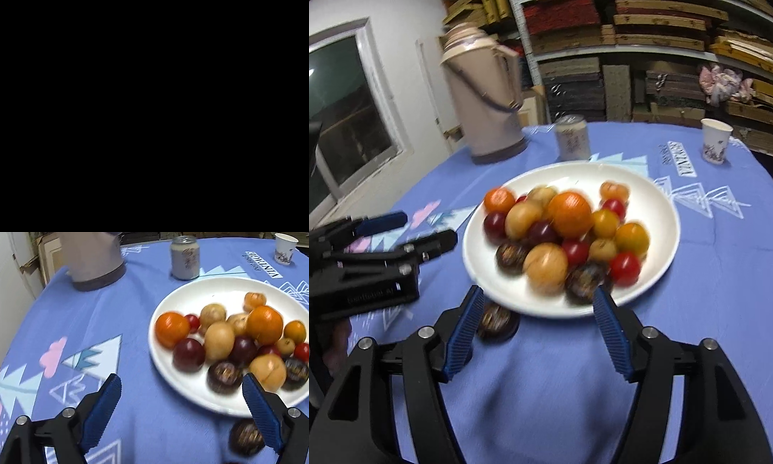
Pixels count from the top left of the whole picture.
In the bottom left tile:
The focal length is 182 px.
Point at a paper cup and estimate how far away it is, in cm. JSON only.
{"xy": [285, 248], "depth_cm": 42.6}
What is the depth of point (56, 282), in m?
0.455
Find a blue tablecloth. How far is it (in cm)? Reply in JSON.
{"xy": [128, 315], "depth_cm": 32.1}
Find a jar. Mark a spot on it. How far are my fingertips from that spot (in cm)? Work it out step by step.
Where the fingertips would meet: at (181, 374), depth ≈ 13.1 cm
Jar: at (185, 257), depth ≈ 36.2 cm
Forward = object depth - fingertip depth = 36.2 - 13.1 = 23.1 cm
Right of the fingertips ≈ 0.7 cm
Down from the fingertips ≈ -18.0 cm
Distance = √(forward² + right² + down²) = √(23.1² + 0.7² + (-18.0)²) = 29.3 cm
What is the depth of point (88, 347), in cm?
26.9
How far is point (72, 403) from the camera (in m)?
0.197
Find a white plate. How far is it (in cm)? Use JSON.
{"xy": [181, 300], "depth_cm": 30.4}
